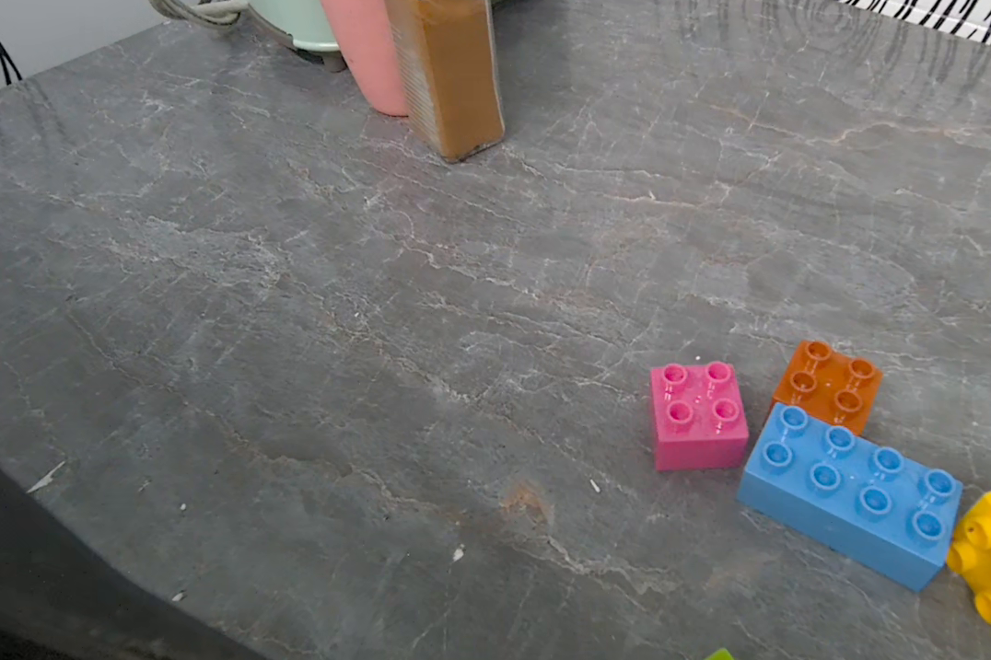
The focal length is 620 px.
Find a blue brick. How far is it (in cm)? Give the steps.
Location: (836, 487)
Endpoints: (829, 547), (877, 444)
Apparent size = sqrt((877 - 829)^2 + (547 - 444)^2) = 114 px
True size ≈ 3.5 cm
Depth = focal length * true size / apparent size = 620 * 3.5 / 114 = 19.0 cm
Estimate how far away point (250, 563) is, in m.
0.211
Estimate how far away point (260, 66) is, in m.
0.421
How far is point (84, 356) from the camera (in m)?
0.268
